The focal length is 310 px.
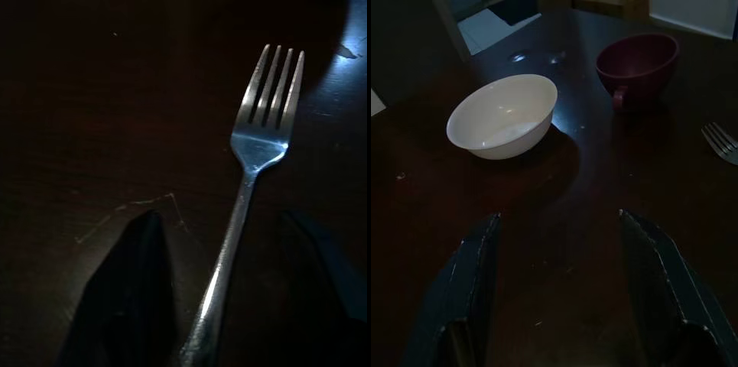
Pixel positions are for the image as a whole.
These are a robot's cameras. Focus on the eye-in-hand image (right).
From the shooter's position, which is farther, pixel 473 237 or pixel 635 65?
pixel 635 65

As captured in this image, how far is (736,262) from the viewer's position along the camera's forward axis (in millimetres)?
253

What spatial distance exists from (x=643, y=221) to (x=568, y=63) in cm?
48.0

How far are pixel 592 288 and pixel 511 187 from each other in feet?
0.500

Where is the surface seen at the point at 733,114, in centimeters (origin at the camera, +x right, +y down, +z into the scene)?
(19.7, -7.6, 35.9)

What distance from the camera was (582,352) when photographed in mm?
239

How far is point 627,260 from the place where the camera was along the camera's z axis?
3.92 inches

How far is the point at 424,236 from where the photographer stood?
0.349m

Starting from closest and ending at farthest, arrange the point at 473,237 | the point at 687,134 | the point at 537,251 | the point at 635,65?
the point at 473,237, the point at 537,251, the point at 687,134, the point at 635,65

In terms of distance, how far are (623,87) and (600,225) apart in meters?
0.159

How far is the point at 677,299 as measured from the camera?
0.230ft

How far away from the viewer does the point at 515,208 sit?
0.343 meters

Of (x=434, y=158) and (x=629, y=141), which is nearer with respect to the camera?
(x=629, y=141)

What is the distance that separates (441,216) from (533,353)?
7.54 inches

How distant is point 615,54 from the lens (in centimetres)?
40.7

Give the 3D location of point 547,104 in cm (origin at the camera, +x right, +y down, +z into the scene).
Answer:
(-1.0, -10.2, 40.9)

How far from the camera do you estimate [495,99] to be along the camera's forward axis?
44.7cm

